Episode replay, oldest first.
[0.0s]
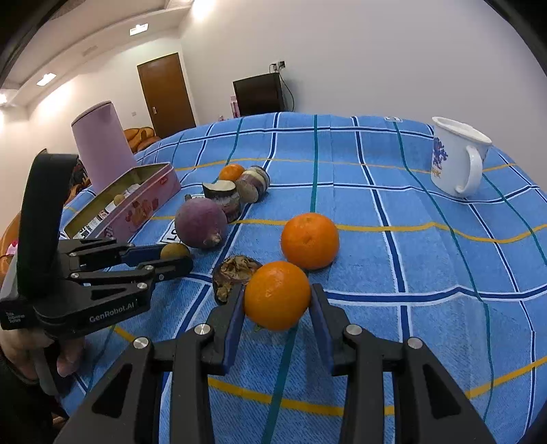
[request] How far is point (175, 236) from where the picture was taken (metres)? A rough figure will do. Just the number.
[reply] 0.22
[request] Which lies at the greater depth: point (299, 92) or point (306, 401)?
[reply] point (299, 92)
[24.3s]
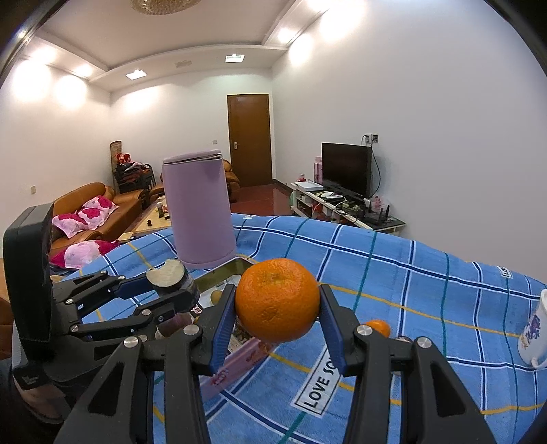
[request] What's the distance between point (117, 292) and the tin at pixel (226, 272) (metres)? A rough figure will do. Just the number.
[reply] 0.21
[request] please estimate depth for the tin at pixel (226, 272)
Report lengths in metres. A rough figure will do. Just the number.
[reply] 0.35
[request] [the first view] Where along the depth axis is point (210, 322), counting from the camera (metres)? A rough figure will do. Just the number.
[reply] 0.08
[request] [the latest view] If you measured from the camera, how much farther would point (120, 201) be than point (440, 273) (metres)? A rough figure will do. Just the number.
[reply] 2.39
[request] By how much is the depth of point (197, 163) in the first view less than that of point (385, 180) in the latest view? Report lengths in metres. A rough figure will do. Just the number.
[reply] 1.15
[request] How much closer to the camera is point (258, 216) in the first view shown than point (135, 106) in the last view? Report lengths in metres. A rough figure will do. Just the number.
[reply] 2.76
